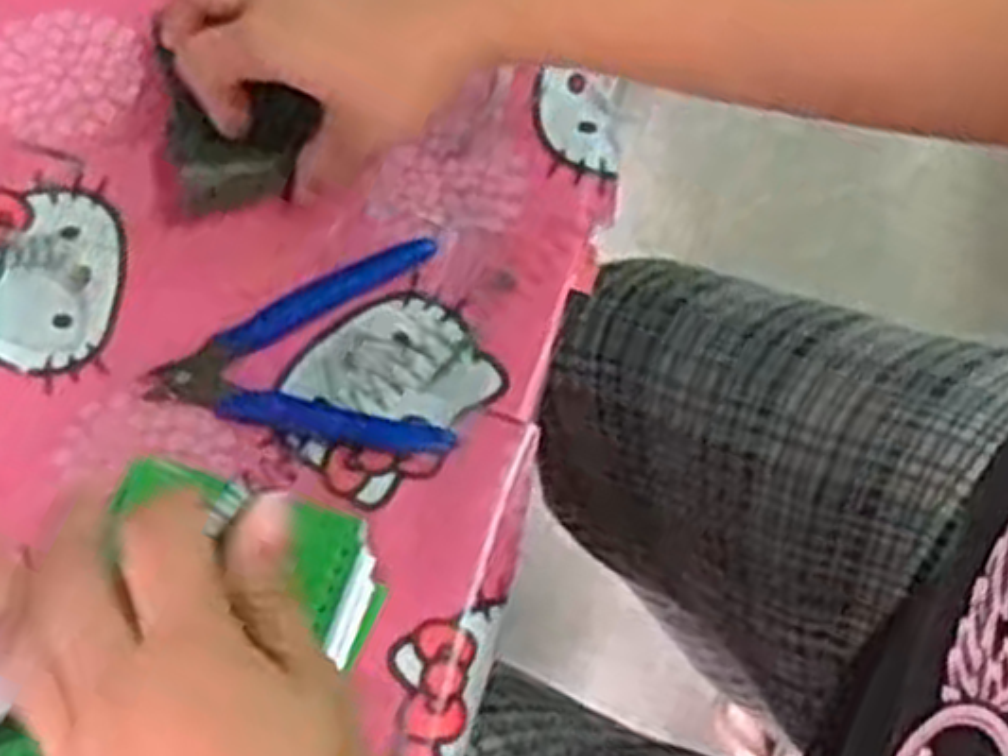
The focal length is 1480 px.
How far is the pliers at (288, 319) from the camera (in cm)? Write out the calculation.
Edge pixels: (152, 391), (433, 240)
True span across the view ~ 12.5 cm
Span in pixels = sqrt((433 - 152)**2 + (391 - 240)**2) = 319 px
Depth = focal length * true span / span in pixels = 1480 * 12.5 / 319 = 58.0 cm
